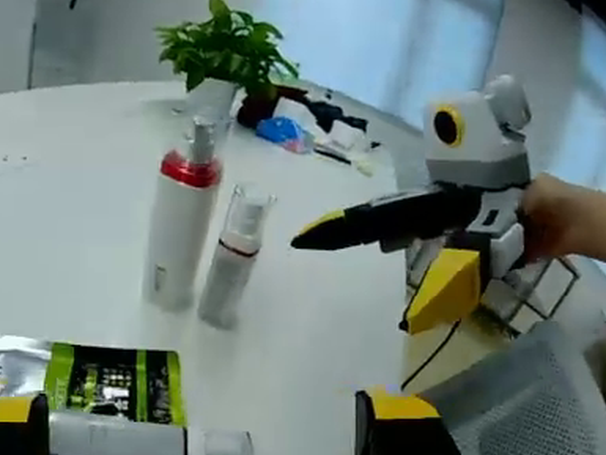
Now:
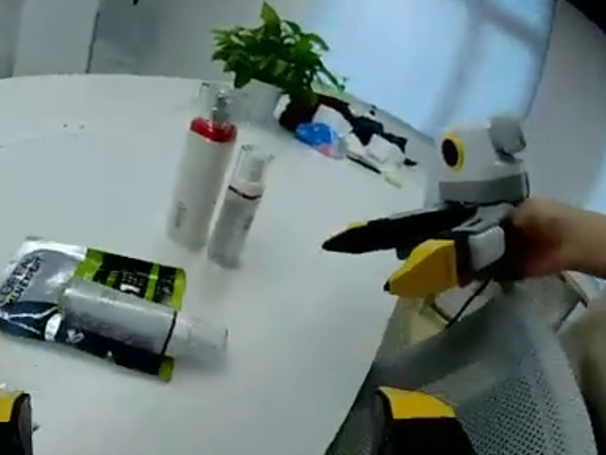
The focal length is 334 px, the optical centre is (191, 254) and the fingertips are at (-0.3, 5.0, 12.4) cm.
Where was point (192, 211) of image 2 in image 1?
[174, 270]
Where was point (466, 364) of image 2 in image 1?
[493, 403]
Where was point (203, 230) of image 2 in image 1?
[189, 286]
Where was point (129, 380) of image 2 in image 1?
out of view
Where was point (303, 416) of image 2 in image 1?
out of view
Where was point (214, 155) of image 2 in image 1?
[197, 201]
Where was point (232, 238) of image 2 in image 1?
[227, 299]
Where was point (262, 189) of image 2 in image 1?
[259, 243]
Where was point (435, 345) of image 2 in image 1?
[459, 387]
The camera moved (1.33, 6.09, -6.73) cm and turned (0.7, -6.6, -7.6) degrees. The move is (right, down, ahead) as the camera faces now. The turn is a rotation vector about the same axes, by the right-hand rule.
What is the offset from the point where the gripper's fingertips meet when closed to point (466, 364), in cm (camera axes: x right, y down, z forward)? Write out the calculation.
In image 1: (493, 403)
Lens distortion: too large to triangulate
Depth: about 19.1 cm
Right of the camera: about 22.5 cm
Down from the camera: about 9.0 cm
From the fingertips = (right, down, depth) - fingertips = (22.5, 9.0, 19.1) - (-0.3, 5.0, 12.4) = (22.8, 4.0, 6.7) cm
Would the fingertips close on that exact spot? no
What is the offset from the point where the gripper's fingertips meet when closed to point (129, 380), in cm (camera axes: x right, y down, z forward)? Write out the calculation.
In image 1: out of view, so can't triangulate
Depth: about 21.7 cm
Right of the camera: about -4.3 cm
Down from the camera: about 8.7 cm
From the fingertips = (right, down, depth) - fingertips = (-4.3, 8.7, 21.7) - (-0.3, 5.0, 12.4) = (-4.0, 3.7, 9.3) cm
Would the fingertips close on that exact spot? no
